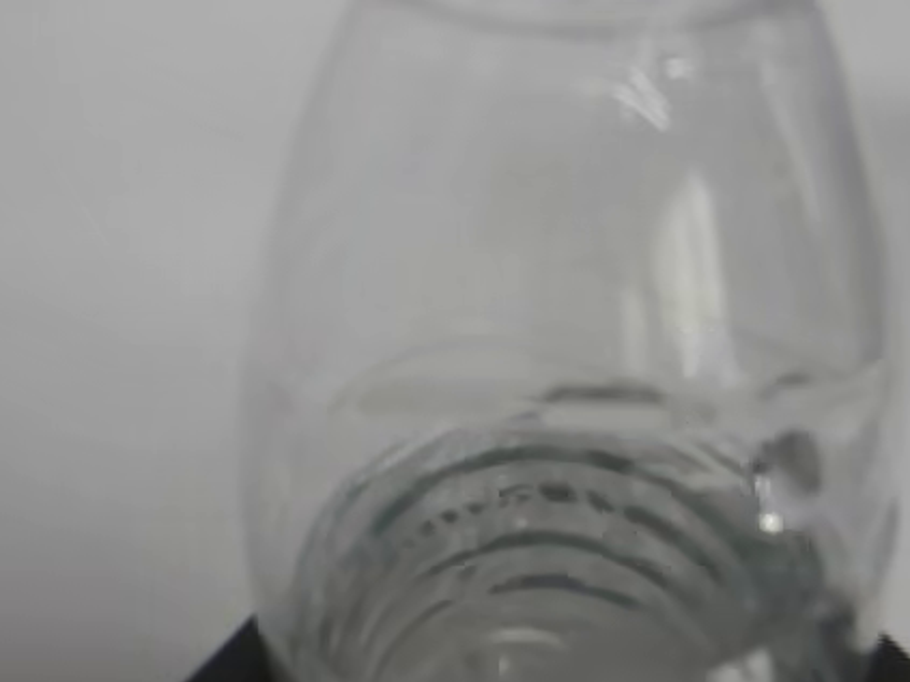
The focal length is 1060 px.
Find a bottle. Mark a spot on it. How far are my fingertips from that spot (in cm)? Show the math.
Where the fingertips would meet: pixel (557, 671), depth ≈ 12.0 cm
Bottle: pixel (577, 459), depth ≈ 23.6 cm
Ahead = object depth − fingertip depth = 23.6 − 12.0 = 11.6 cm
Right of the fingertips ≈ 0.7 cm
Down from the fingertips ≈ -1.3 cm
Straight-line distance = √(ahead² + right² + down²) = √(11.6² + 0.7² + (-1.3)²) = 11.7 cm
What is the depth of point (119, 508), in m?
0.221
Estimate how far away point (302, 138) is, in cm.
35.1
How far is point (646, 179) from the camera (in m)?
0.334
